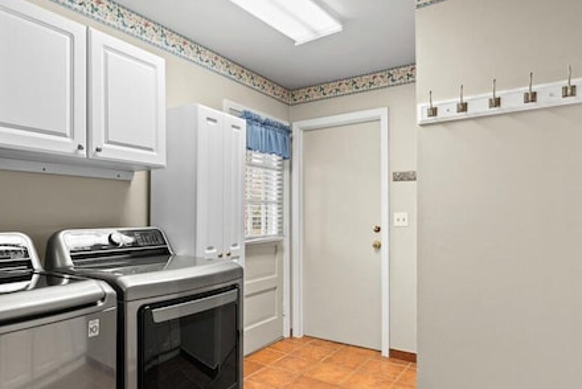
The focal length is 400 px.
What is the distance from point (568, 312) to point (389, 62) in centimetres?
239

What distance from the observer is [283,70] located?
365cm

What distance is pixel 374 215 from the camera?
3.73 meters

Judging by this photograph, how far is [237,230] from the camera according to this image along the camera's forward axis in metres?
2.76

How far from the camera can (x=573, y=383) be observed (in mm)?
1843

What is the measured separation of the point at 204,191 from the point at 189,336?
99cm

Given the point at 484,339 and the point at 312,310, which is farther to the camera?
the point at 312,310

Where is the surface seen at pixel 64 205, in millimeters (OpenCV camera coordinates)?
(-1239, 62, 2095)

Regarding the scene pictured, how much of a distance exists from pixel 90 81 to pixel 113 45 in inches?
9.6

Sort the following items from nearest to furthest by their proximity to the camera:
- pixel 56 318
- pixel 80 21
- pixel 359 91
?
pixel 56 318 < pixel 80 21 < pixel 359 91

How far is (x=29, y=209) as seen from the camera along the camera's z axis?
194 cm

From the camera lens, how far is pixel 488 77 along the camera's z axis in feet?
6.87

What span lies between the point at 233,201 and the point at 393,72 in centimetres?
197

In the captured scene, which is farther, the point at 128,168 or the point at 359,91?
the point at 359,91

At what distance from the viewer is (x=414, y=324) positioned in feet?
11.3

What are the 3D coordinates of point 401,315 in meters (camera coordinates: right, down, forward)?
(0.95, 1.06, 3.52)

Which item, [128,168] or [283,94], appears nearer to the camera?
[128,168]

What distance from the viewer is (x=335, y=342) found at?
12.7 ft

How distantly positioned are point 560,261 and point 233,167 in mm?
1892

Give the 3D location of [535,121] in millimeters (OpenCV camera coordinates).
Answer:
(1134, -340, 1973)

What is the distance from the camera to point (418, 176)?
2270 millimetres

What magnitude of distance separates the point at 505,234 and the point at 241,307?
1.36m

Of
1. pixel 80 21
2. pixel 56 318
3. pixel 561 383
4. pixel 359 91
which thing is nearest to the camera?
pixel 56 318
